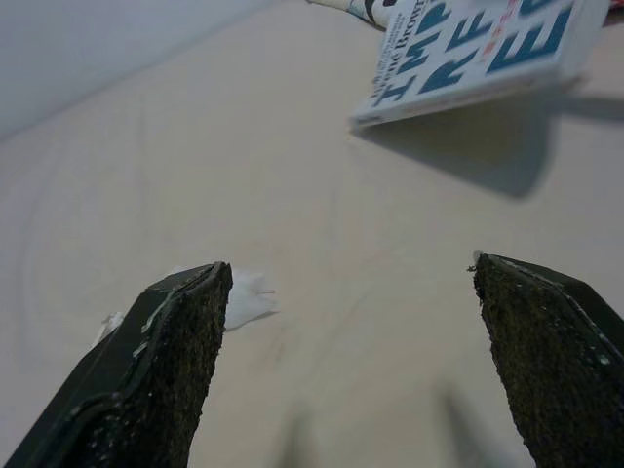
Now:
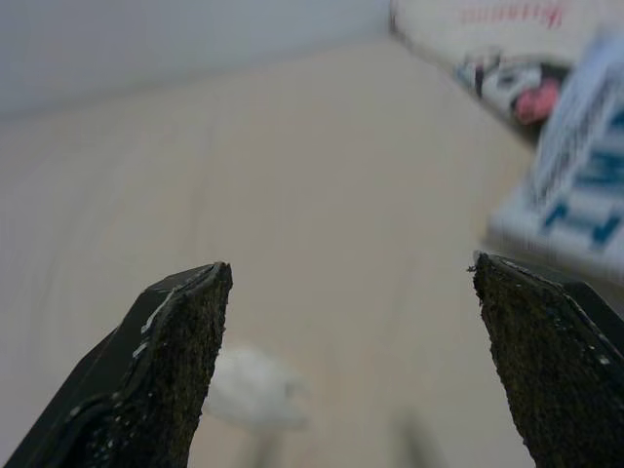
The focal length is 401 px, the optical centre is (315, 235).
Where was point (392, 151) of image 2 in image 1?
[304, 90]
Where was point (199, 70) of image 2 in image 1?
[112, 77]
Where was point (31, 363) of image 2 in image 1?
[16, 354]
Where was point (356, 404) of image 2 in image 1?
[307, 284]
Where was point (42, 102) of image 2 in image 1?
out of view
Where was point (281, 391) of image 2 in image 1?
[242, 295]
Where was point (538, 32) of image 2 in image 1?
out of view
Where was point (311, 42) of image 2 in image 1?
[214, 23]
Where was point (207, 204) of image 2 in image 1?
[146, 183]
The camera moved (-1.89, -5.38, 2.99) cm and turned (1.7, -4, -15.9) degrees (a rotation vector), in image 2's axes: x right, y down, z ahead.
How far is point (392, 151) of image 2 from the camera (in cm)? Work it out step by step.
Match in image 1: (304, 90)
Lens distortion: small
With the camera's turn undone = (304, 90) rotated by (-1.7, 4, 15.9) degrees = (370, 109)
Parallax in y = 109 - 151 = -42 px
Pixels from centre = 109 - 235 = -126 px
Depth = (focal length * move down - pixels from centre * move ahead) / parallax = (401 * (-5.38) - (-126) * 2.99) / (-42) = (-2157.38 - (-376.74)) / (-42) = -1780.64 / (-42) = 42.4 cm
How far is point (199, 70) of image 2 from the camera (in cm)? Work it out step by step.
Match in image 1: (112, 77)
Lens distortion: small
With the camera's turn undone = (112, 77) rotated by (-1.7, 4, 15.9) degrees = (195, 51)
Parallax in y = 51 - 70 = -19 px
Pixels from centre = 51 - 235 = -184 px
Depth = (focal length * move down - pixels from centre * move ahead) / parallax = (401 * (-5.38) - (-184) * 2.99) / (-19) = (-2157.38 - (-550.16)) / (-19) = -1607.22 / (-19) = 84.6 cm
